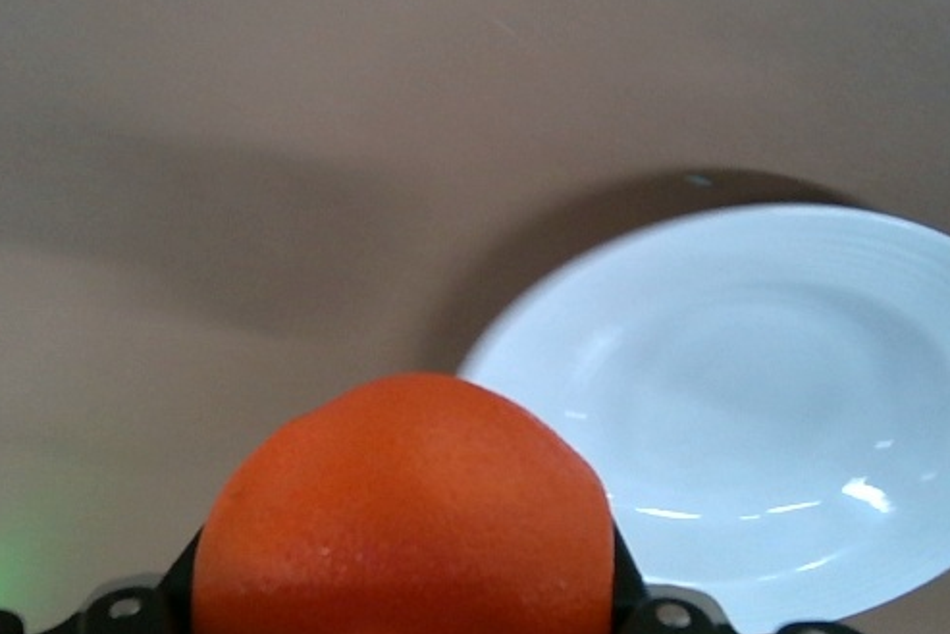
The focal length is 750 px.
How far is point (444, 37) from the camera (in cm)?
23.3
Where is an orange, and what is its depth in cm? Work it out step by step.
Pixel: (407, 555)
Opposite edges: (197, 552), (611, 552)
Span in the image = 611 − 197 = 414 px
Real span ≈ 6.8 cm
Distance = focal length × real span / span in the image = 750 × 6.8 / 414 = 12.3 cm
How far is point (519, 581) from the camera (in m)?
0.11
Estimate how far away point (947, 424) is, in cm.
28.7
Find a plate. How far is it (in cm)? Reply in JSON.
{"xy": [810, 397], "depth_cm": 29.5}
